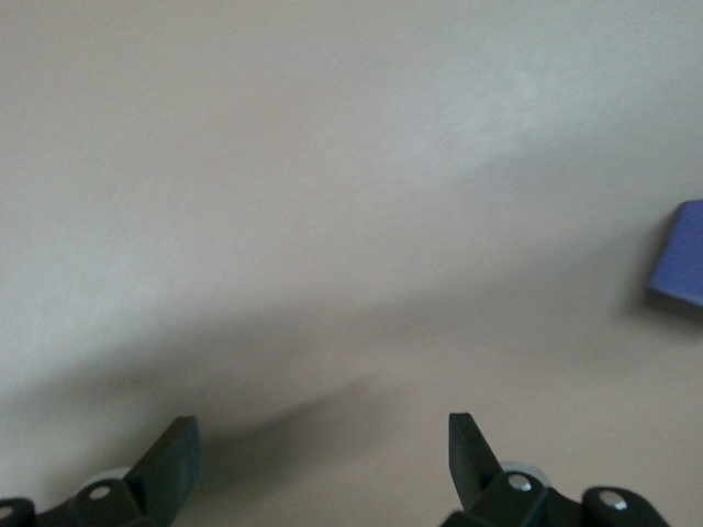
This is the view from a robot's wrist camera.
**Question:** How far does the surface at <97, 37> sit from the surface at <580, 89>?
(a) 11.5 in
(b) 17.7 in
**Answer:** (a)

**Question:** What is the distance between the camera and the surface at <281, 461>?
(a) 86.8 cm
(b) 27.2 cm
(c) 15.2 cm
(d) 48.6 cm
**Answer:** (b)

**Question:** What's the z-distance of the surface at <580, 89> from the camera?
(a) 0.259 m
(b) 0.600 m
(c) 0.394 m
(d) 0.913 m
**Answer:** (a)

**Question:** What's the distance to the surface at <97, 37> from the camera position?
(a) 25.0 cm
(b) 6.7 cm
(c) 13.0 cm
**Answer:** (a)

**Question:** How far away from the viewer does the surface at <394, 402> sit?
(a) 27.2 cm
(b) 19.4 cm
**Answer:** (a)

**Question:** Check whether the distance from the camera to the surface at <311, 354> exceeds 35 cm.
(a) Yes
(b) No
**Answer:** (b)

